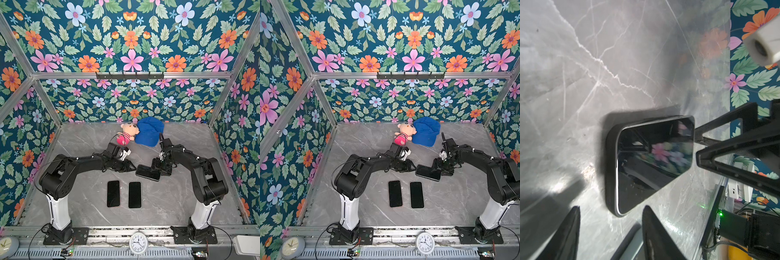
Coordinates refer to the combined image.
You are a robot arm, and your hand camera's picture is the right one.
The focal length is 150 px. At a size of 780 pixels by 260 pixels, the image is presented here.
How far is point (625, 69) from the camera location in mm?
128

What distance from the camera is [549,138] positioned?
0.075 metres

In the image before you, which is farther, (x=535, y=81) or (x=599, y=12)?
(x=599, y=12)

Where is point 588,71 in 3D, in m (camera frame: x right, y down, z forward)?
(-0.044, -0.038, 0.095)

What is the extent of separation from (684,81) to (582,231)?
22.4 centimetres

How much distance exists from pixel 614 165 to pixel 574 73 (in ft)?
0.222

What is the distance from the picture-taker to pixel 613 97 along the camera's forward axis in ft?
0.383

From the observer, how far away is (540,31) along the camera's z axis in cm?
6.7

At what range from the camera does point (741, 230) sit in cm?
41.1

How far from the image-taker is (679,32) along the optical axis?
0.213m

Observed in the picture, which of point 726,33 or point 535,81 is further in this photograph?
point 726,33

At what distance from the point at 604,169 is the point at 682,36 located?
0.203 metres

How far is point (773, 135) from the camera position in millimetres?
138

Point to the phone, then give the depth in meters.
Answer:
(651, 162), 0.144 meters

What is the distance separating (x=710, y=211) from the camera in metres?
0.438

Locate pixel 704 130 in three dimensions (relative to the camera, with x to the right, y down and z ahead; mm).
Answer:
(69, 1, 225)

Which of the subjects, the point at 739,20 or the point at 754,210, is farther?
the point at 754,210

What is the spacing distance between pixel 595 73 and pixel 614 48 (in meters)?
0.029
